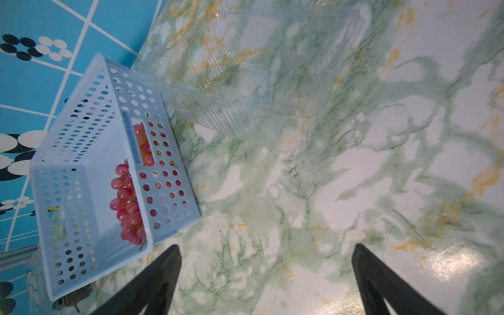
<question>Is the container near column 247, row 74 less than 100 millimetres from where the fingers end? Answer yes or no.</question>
<answer>No</answer>
